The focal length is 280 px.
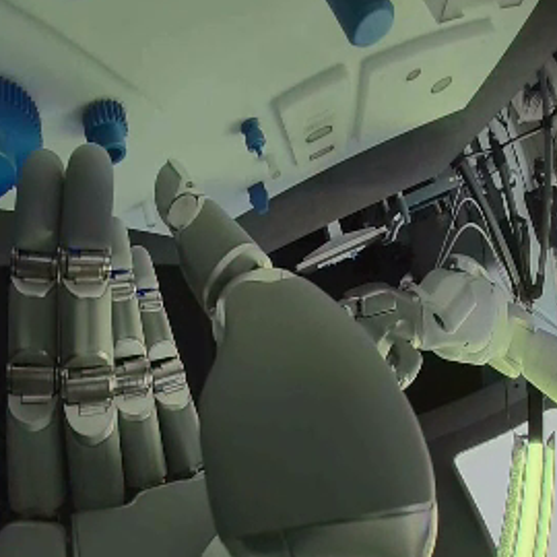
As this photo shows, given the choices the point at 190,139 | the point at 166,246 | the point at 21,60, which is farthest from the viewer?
the point at 166,246

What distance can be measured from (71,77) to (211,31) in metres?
0.060

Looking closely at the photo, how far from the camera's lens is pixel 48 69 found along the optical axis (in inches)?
2.83

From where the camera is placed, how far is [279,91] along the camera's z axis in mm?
165

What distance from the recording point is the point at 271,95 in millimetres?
166

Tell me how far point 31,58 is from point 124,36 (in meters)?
0.036

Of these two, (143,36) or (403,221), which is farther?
(403,221)

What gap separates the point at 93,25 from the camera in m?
0.069

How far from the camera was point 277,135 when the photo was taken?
0.704ft

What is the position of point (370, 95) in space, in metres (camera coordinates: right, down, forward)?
(0.072, -0.108, 0.192)

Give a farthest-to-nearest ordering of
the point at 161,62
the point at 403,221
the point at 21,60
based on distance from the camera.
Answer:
1. the point at 403,221
2. the point at 161,62
3. the point at 21,60

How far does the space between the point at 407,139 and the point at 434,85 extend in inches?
5.39

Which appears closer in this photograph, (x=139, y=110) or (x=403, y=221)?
(x=139, y=110)

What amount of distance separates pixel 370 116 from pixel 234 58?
0.147 m

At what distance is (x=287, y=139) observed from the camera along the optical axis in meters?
0.211

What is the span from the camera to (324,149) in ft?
0.831

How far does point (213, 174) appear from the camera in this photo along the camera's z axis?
0.225 meters

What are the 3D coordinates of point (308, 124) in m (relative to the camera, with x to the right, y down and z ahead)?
(0.025, -0.091, 0.201)

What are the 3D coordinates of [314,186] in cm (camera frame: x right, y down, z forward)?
(5.1, -10.1, 38.2)

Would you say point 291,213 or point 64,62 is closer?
point 64,62

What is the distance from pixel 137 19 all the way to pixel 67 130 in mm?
61

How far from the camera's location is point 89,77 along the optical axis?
0.088 meters

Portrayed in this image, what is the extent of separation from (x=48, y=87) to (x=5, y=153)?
0.096 ft
